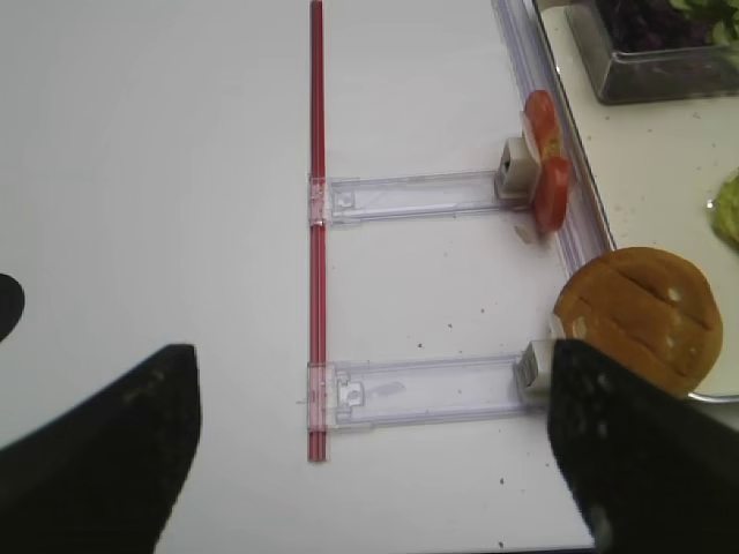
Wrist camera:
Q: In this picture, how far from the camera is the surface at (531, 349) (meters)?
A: 0.300 m
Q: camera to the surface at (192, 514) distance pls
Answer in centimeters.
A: 30.2 cm
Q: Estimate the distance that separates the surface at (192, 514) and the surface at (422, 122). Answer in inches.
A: 12.0 in
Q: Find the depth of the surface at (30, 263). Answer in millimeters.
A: 387 mm
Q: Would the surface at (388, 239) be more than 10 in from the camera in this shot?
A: yes
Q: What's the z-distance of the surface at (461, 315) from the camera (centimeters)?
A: 35.3 cm
